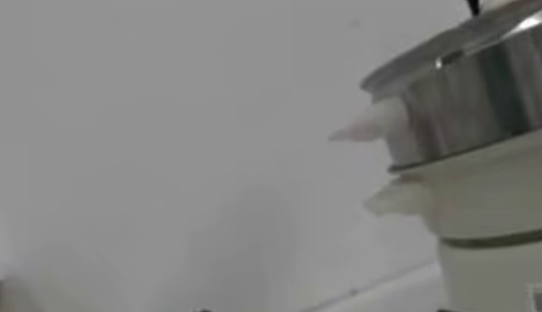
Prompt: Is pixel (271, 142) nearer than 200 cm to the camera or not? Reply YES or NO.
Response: YES

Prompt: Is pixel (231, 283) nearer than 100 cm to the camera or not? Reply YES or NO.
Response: YES

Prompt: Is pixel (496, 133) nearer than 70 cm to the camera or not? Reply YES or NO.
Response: YES

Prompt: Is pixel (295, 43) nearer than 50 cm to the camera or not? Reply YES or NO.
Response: NO

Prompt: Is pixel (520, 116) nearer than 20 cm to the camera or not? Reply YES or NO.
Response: NO

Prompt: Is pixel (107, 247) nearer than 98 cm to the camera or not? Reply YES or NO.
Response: YES

